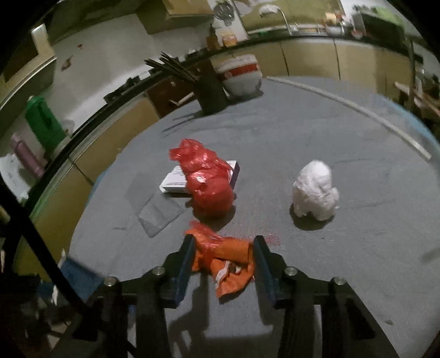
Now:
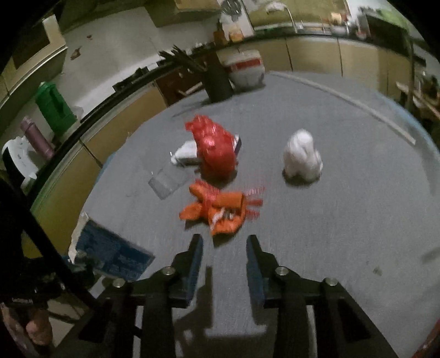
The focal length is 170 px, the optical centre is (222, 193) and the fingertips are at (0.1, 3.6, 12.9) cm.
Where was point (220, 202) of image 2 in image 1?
[223, 254]
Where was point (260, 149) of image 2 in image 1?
[261, 176]
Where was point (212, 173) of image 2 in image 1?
[206, 213]
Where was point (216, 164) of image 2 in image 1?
[209, 205]
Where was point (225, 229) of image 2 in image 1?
[232, 287]
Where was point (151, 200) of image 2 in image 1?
[139, 238]
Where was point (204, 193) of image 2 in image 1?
[203, 241]
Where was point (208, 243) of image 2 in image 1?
[212, 298]
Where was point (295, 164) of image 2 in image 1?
[308, 205]
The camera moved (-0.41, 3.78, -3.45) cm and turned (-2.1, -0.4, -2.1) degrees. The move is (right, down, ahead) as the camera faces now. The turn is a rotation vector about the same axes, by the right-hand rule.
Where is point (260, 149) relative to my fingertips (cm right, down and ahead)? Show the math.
Match in image 1: (261, 176)
Lens distortion: too large to triangulate
Depth: about 23.8 cm
Right of the camera: about 5.5 cm
Down from the camera: about -6.5 cm
From the fingertips = (right, down, depth) - fingertips = (5.5, -6.5, 23.8) - (0.1, 3.6, 12.9) = (5.4, -10.1, 10.9) cm
Is that point where the fingertips would close? no
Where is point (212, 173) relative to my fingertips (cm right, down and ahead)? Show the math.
Match in image 1: (206, 213)
Lens distortion: small
With the camera's turn undone = (206, 213) rotated by (2.1, 0.4, 2.1) degrees = (207, 206)
Parallax in y = 206 - 173 = 33 px
Pixels from centre = 206 - 193 = 13 px
Depth = (focal length * move down - pixels from centre * move ahead) / parallax = (170 * 3.78 - 13 * (-3.45)) / 33 = (642.6 - (-44.85)) / 33 = 687.45 / 33 = 20.8 cm
Right of the camera = (x - centre x) * depth / focal length = (212 - 222) * 20.8 / 170 = -1.2 cm
Down from the camera = (y - centre y) * depth / focal length = (173 - 193) * 20.8 / 170 = -2.4 cm
From the fingertips = (right, down, depth) - fingertips = (-1.2, -2.4, 20.8) - (0.1, 3.6, 12.9) = (-1.3, -6.0, 7.9) cm
Is that point where the fingertips would close? no
